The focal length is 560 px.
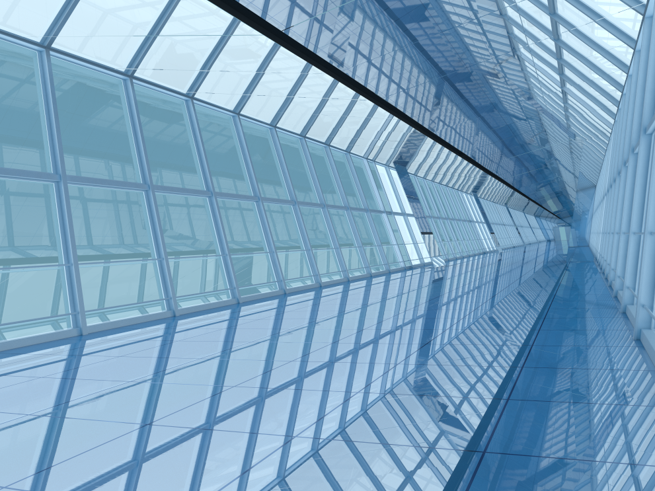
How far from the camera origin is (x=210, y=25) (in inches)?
252

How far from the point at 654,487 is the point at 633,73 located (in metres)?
10.4

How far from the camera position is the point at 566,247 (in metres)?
45.0

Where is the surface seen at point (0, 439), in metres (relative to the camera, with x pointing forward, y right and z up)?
(3.77, -1.91, -1.08)

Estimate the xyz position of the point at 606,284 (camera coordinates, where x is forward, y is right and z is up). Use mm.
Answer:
(11568, 5409, -698)

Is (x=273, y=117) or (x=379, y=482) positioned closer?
(x=379, y=482)

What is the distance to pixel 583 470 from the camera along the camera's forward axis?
2801mm

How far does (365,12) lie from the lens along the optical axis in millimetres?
6460

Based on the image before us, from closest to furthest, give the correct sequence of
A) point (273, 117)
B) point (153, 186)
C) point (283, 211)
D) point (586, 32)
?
point (586, 32) → point (153, 186) → point (273, 117) → point (283, 211)

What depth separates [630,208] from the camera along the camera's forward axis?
919cm

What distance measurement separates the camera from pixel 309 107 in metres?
11.9

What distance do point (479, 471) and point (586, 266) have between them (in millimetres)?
16713

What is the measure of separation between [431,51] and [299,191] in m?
30.7

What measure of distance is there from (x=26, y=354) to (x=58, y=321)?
152 ft

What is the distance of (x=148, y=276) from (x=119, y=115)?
46.8 ft

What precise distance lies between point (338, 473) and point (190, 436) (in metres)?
1.06

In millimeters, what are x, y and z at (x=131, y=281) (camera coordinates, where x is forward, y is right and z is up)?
(46233, -15156, -2530)

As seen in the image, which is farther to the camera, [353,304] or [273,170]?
[273,170]

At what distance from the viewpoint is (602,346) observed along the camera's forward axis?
5473 mm

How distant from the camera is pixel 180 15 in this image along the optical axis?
6.15 metres

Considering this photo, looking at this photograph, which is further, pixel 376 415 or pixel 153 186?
pixel 153 186

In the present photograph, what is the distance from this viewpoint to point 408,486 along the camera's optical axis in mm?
2752

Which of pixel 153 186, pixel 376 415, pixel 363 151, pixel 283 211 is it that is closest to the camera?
pixel 376 415
